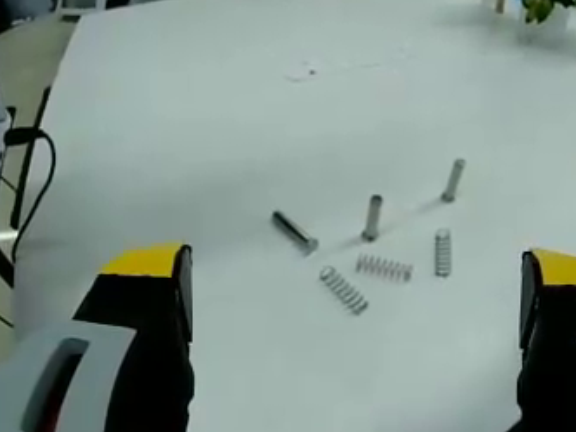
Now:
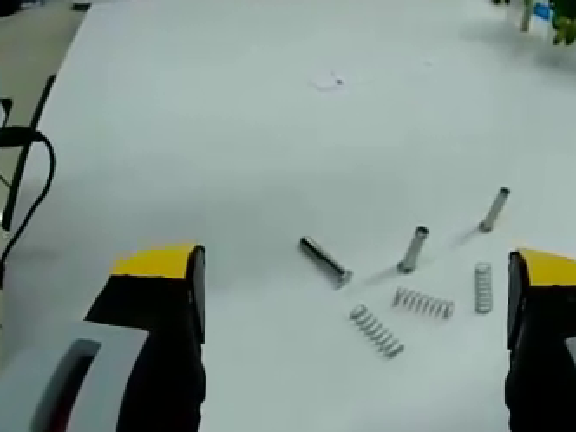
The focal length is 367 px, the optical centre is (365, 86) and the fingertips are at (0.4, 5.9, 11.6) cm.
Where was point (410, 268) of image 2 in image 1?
[372, 236]
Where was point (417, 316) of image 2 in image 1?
[379, 279]
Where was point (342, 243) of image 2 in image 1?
[310, 215]
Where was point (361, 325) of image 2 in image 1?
[329, 285]
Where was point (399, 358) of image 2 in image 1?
[364, 314]
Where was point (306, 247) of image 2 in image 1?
[278, 220]
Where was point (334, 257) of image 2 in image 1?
[301, 228]
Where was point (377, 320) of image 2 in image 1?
[344, 280]
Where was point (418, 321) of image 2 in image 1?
[381, 283]
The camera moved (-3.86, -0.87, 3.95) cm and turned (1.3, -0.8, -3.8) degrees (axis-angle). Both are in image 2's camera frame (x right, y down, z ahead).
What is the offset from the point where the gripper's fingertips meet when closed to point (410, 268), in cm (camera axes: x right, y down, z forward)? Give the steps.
Same point in image 1: (372, 236)
Lens distortion: too large to triangulate
Depth by eye: about 30.5 cm
Right of the camera: about 4.1 cm
Down from the camera: about 16.6 cm
Offset = (right, down, depth) - fingertips = (4.1, 16.6, 30.5) - (0.4, 5.9, 11.6) = (3.7, 10.7, 18.9) cm
If I closed now, would that point be between the fingertips? no
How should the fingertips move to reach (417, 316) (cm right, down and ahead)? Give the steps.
Same point in image 1: (379, 279)
Lens distortion: too large to triangulate
Depth by eye: about 26.7 cm
Right of the camera: about 4.5 cm
Down from the camera: about 19.7 cm
Offset = (right, down, depth) - fingertips = (4.5, 19.7, 26.7) - (0.4, 5.9, 11.6) = (4.1, 13.8, 15.1) cm
If I closed now, would that point be between the fingertips? no
